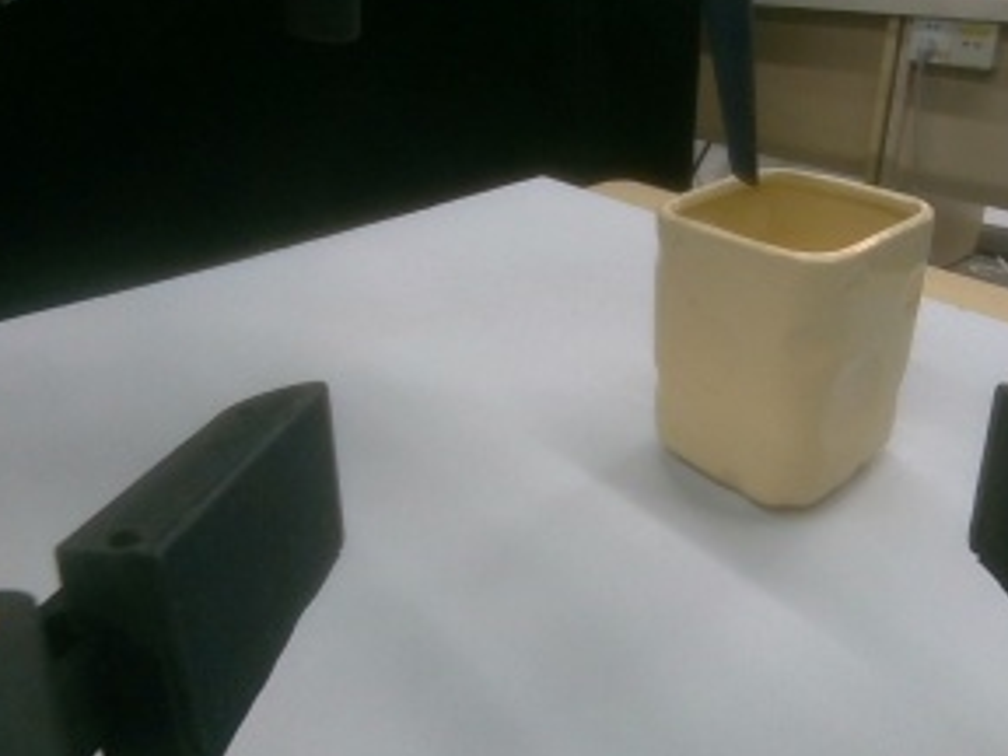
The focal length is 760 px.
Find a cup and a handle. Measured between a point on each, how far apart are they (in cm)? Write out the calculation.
Cup: pixel (789, 330), depth ~ 25.4 cm
Handle: pixel (729, 54), depth ~ 23.1 cm
Gap in the image plane ~ 8.7 cm
Depth gap = 25.4 - 23.1 = 2.3 cm
Straight-line distance = sqrt(gap in the image plane**2 + depth gap**2) = sqrt(8.7**2 + 2.3**2) = 9.0 cm
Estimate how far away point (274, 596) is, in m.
0.079
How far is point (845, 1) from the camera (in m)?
1.562
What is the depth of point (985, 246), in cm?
212.8
